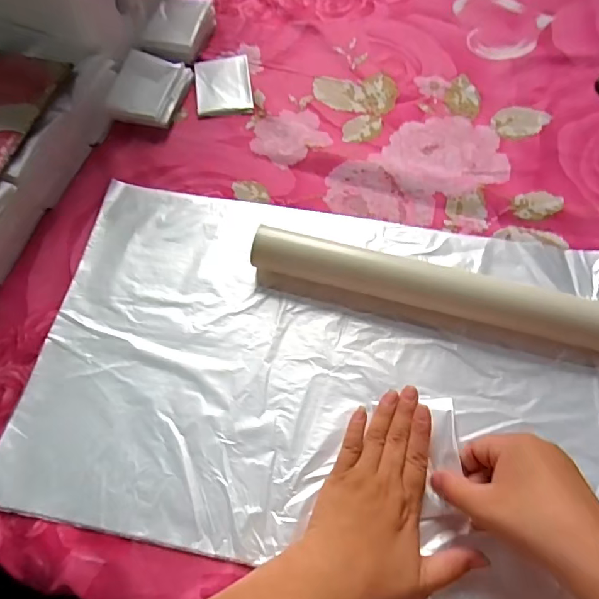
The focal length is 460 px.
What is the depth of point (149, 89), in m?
0.496
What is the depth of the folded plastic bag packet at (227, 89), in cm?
53.3
